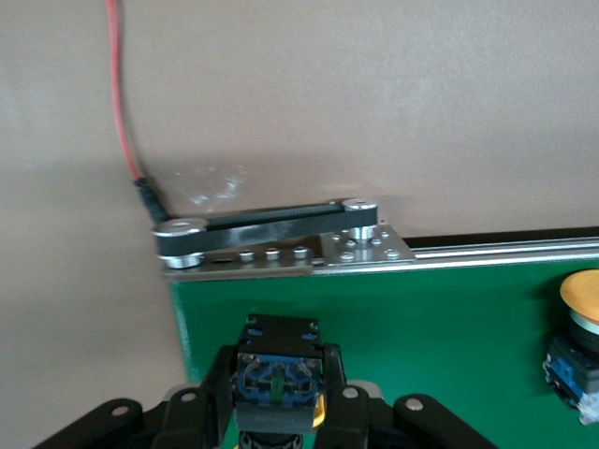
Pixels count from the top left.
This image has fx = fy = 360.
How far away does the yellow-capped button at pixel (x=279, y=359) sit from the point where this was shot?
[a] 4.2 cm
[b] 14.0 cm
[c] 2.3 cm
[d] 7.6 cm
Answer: [b] 14.0 cm
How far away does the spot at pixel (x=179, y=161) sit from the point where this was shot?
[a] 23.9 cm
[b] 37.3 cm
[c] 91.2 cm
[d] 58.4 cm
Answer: [a] 23.9 cm
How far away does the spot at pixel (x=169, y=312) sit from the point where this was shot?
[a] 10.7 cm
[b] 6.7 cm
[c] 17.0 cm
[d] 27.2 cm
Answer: [d] 27.2 cm
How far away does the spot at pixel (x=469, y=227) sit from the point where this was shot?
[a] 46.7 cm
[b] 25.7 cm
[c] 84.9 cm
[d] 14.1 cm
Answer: [b] 25.7 cm
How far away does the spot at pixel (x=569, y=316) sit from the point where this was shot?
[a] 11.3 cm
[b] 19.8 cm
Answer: [b] 19.8 cm
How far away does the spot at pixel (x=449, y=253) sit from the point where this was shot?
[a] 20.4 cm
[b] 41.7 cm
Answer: [a] 20.4 cm
